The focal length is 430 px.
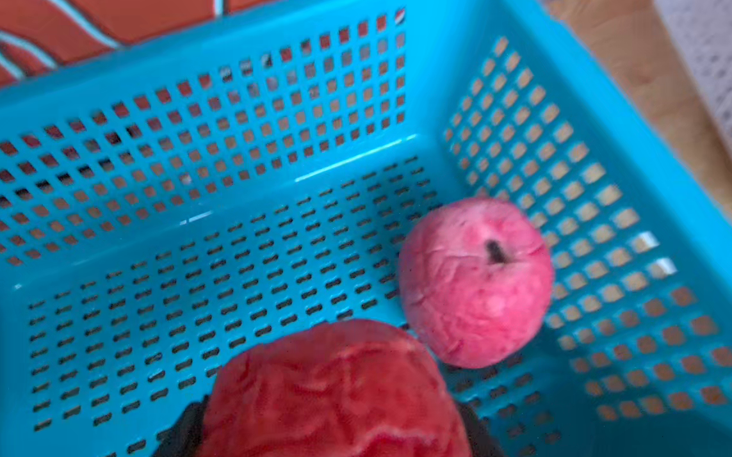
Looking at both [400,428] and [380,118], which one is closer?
[400,428]

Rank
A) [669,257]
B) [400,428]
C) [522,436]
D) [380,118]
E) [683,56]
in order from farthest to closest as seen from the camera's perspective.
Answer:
[683,56] → [380,118] → [522,436] → [669,257] → [400,428]

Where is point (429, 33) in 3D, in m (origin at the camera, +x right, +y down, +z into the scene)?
(0.034, -0.101, 0.230)

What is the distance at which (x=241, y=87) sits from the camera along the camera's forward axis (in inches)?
8.24

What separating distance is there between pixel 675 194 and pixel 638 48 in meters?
0.218

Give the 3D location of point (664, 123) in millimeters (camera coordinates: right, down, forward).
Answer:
(203, -70, 307)

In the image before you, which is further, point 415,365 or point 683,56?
point 683,56

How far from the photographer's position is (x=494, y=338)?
0.191 meters

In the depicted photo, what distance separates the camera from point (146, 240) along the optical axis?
25.8 cm

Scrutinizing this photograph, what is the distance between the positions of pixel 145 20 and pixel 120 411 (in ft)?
0.695

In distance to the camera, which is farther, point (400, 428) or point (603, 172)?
point (603, 172)

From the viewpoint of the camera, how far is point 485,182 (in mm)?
253

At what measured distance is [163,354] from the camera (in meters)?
0.239

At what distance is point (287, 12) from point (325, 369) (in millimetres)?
170

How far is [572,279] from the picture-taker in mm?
236

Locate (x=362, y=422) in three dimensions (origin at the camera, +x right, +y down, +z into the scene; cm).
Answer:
(-0.1, 3.0, 7.6)

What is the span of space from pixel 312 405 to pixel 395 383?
0.050 feet

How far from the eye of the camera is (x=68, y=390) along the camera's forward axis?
23.1 cm

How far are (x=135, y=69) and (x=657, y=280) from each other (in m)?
0.235

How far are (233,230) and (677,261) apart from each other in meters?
0.218

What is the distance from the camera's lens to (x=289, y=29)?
0.652 feet

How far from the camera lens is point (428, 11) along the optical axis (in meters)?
0.220

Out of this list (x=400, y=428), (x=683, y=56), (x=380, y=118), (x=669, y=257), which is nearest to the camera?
(x=400, y=428)
